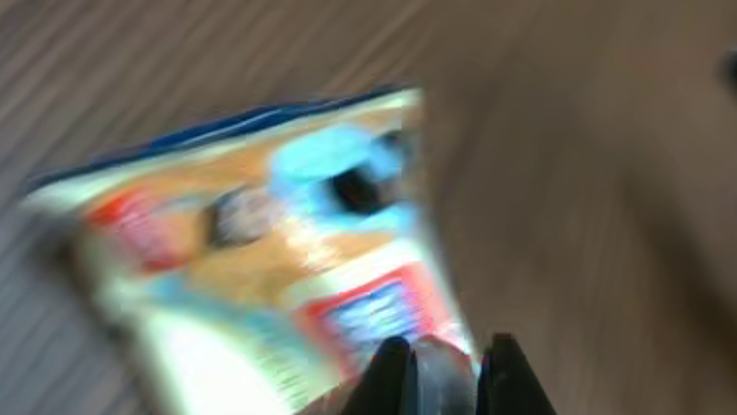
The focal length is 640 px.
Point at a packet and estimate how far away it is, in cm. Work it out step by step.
Pixel: (258, 262)
Edges: (214, 124), (310, 402)
Size in the image = √((310 − 214)² + (402 − 124)²) = 294 px
Physical size ≈ 9.4 cm
Depth = focal length × physical size ÷ size in the image = 640 × 9.4 ÷ 294 = 20.5 cm
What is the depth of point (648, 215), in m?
0.40
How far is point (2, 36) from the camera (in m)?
0.24
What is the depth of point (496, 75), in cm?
37.6
